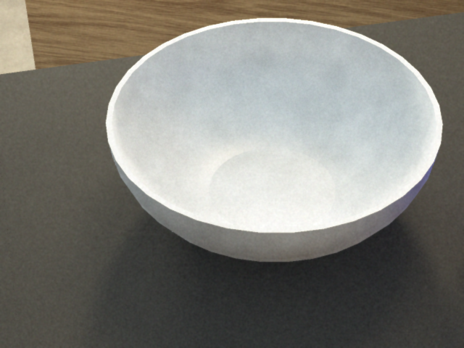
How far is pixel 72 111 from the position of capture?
722 mm

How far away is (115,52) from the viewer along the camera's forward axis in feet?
4.594

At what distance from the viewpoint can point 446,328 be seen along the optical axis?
1.936 feet

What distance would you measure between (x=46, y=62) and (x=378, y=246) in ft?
2.871

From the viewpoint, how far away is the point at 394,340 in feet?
1.919

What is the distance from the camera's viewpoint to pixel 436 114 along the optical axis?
2.046 feet

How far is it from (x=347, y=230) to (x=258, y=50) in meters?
0.170

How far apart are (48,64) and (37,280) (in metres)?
0.848

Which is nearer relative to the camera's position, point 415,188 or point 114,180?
point 415,188

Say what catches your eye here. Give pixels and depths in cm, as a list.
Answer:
- bowl (273, 137): 69.3 cm

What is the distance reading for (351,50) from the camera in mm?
683

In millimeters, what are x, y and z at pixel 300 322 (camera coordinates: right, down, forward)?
(35, 76, 594)

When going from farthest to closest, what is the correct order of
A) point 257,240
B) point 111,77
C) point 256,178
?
1. point 111,77
2. point 256,178
3. point 257,240

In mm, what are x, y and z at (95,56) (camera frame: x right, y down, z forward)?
(-165, -143, 1410)

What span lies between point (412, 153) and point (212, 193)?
11.5 cm

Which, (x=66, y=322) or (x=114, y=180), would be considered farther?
(x=114, y=180)

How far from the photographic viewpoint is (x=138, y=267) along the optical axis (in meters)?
0.624

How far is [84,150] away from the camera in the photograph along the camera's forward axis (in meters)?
0.694
